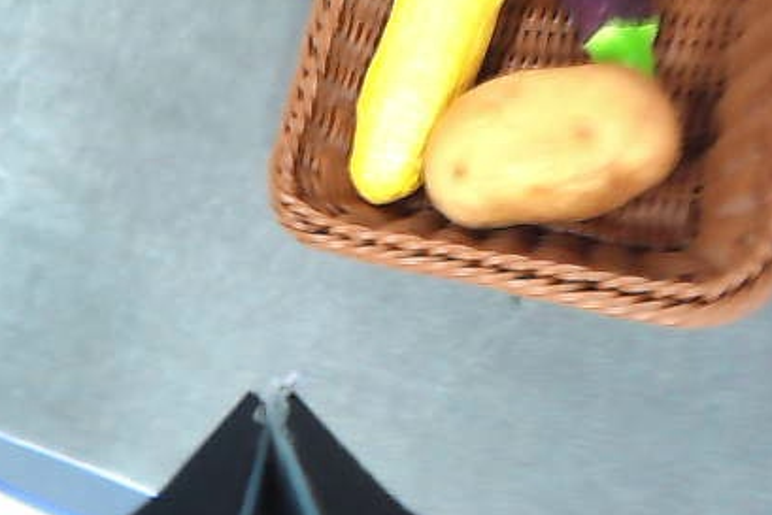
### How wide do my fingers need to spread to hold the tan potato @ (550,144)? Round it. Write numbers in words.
Two inches

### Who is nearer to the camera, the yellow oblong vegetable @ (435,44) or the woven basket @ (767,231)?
The woven basket

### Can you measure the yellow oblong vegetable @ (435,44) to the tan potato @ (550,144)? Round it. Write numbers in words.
Three inches

